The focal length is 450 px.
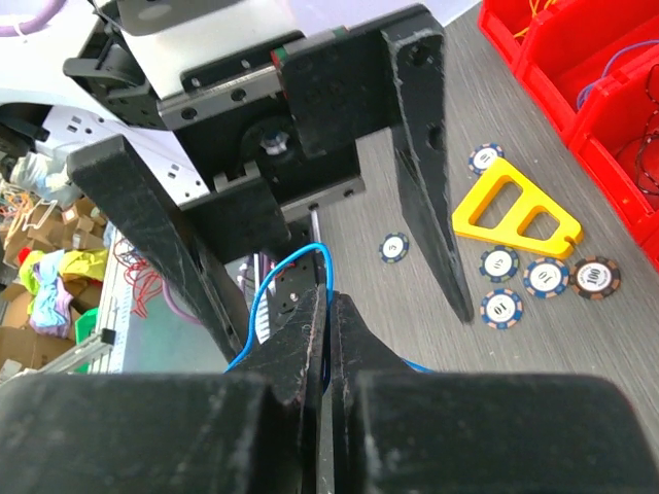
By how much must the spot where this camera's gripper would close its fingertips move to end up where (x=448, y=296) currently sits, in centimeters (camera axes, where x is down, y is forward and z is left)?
(0.5, 4.8, -5.3)

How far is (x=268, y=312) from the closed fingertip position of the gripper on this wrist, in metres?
0.488

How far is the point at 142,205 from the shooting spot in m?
0.162

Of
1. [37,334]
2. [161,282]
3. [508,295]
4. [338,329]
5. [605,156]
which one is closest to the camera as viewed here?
[338,329]

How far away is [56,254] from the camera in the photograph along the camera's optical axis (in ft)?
8.572

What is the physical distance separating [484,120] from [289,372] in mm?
524

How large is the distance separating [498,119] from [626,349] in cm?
29.0

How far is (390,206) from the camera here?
571mm

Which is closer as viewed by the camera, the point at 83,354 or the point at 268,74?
the point at 268,74

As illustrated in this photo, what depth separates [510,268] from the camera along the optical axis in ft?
1.438

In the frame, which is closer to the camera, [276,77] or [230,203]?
[276,77]

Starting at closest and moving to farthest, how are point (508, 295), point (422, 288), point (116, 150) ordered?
point (116, 150)
point (508, 295)
point (422, 288)

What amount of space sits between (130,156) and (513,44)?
0.476m

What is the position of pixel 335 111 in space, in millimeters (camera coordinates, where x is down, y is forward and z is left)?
(-55, 181, -2)

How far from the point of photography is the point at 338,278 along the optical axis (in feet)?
1.897

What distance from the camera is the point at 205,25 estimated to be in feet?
0.514

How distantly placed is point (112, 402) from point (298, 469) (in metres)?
0.036

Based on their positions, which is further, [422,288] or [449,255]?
[422,288]

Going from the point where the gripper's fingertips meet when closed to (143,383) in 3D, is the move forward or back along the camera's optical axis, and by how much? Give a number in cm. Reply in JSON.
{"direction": "back", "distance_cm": 11.5}

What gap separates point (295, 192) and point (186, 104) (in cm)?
7.9

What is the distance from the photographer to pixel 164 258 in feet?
0.570

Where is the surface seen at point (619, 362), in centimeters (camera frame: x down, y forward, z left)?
(9.4, 35.3, -23.5)

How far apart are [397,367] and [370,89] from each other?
128 millimetres

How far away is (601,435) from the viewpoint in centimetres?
3.1

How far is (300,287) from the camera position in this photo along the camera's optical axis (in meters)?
0.602

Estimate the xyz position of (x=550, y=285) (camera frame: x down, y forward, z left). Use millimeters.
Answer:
(36, 408, -205)

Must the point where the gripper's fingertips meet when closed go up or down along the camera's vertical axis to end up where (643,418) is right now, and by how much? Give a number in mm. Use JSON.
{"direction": "down", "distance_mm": 113}
